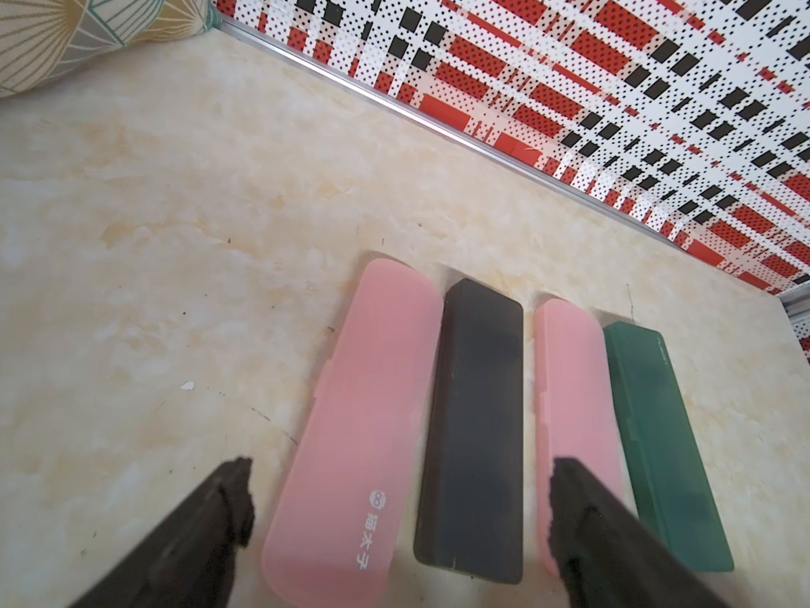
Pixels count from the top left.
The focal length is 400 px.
<question>fingertips to the green case at (677, 511), forward component along the gripper's pointing direction only?
a) 6.9 centimeters b) 14.3 centimeters</question>
<answer>b)</answer>
<question>Estimate the distance from the fingertips to the pink case at (334, 528).
a) 31.6 centimeters b) 18.3 centimeters c) 54.6 centimeters</question>
<answer>b)</answer>
<question>To get my fingers lined up with the green case at (677, 511), which way and how far do I move sideways?
a) right 23.3 centimeters b) left 23.3 centimeters</question>
<answer>a)</answer>
